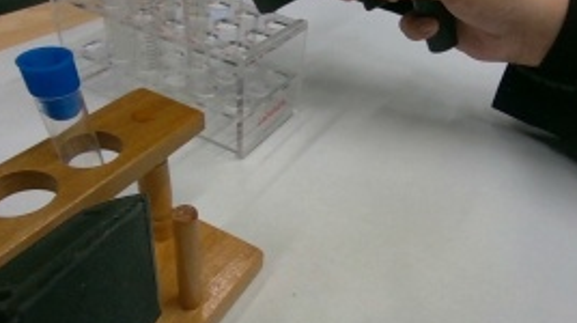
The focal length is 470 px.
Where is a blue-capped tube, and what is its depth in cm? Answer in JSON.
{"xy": [46, 63], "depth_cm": 14.7}
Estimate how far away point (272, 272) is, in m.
0.25
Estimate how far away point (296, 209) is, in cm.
28.8
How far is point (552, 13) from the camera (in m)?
0.31
